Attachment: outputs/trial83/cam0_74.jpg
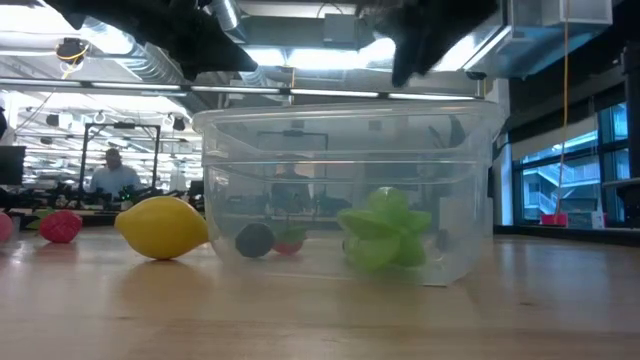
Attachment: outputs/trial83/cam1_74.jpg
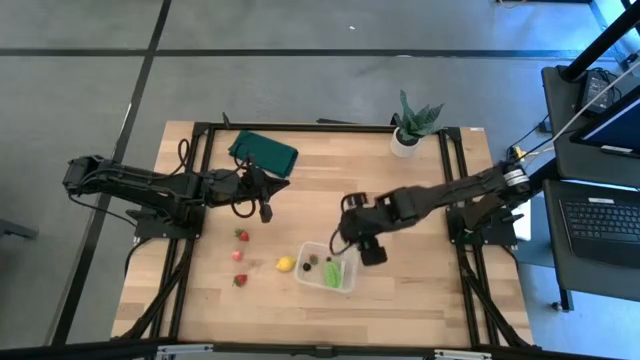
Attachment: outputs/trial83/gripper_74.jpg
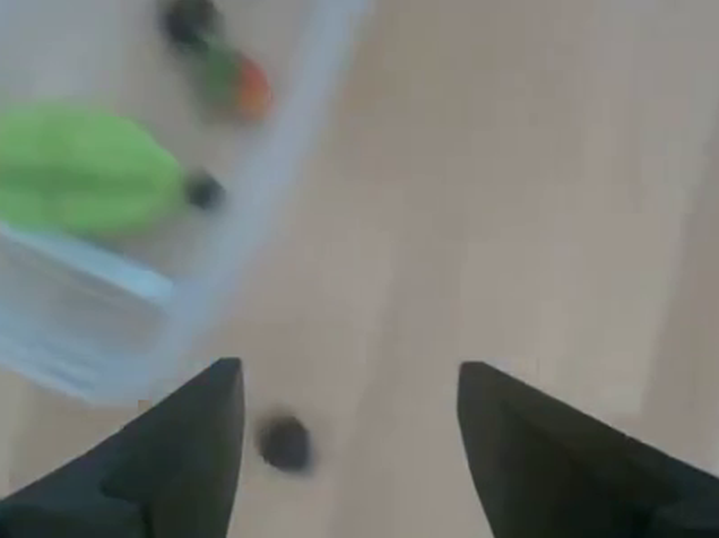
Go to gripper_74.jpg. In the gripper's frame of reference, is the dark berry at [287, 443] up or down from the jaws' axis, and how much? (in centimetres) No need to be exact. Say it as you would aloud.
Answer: Ten centimetres down
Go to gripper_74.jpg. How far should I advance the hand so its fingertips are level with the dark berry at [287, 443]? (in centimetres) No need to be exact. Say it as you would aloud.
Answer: Thirteen centimetres
